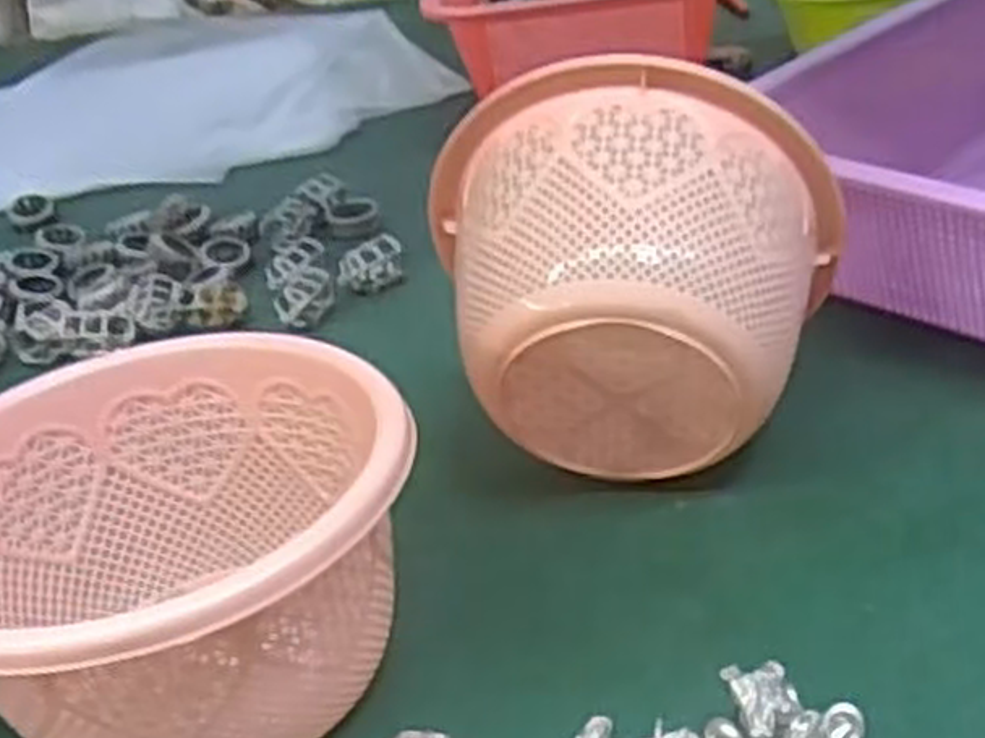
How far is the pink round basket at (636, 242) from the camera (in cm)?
43.3
